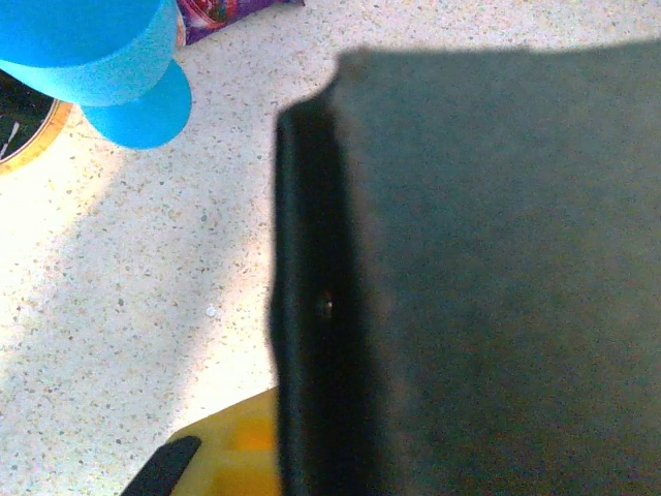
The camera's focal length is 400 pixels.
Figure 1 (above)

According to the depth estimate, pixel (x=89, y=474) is 29.4 cm from the camera.
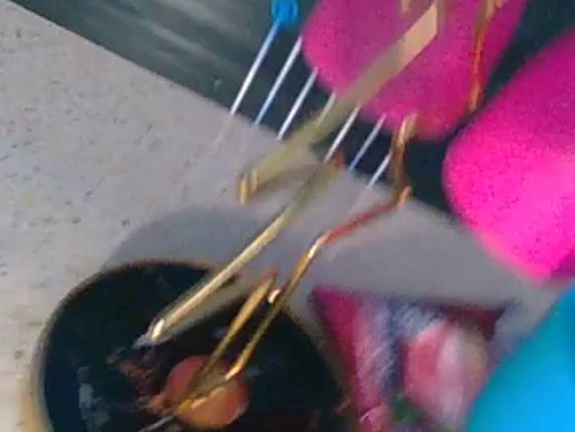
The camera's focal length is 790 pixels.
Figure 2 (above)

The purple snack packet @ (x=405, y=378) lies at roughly 41.4 cm from the camera.
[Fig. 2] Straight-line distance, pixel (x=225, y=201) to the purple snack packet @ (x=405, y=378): 15.2 cm.
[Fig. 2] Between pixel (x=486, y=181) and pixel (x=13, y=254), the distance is 22.9 cm.
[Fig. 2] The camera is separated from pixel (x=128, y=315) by 36.7 cm.
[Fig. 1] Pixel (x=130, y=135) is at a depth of 28.4 cm.
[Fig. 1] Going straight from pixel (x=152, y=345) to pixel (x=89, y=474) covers 10.5 cm.
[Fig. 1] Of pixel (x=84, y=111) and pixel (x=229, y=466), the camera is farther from pixel (x=84, y=111).
